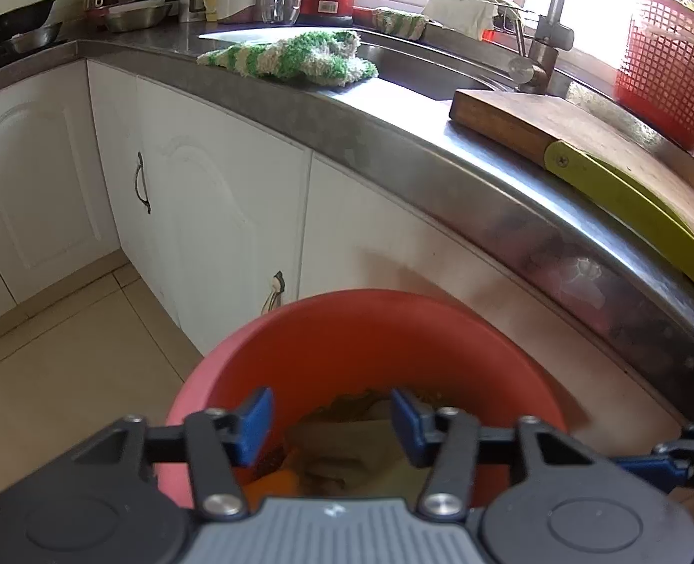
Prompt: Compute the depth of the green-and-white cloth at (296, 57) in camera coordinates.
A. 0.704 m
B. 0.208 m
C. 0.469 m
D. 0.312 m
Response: B

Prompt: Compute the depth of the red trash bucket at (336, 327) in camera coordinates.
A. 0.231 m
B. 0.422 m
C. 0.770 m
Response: A

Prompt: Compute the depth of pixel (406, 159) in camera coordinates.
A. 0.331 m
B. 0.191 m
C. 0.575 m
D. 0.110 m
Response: B

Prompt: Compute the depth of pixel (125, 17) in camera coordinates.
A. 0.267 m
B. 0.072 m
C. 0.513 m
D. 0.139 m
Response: C

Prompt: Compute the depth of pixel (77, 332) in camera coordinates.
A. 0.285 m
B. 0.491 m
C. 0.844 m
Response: C

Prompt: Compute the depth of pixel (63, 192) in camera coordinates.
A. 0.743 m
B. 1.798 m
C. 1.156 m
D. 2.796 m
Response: A

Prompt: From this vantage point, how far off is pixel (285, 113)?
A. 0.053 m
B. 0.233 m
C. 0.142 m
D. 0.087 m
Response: B

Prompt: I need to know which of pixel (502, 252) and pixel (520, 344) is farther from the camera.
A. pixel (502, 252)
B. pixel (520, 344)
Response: B

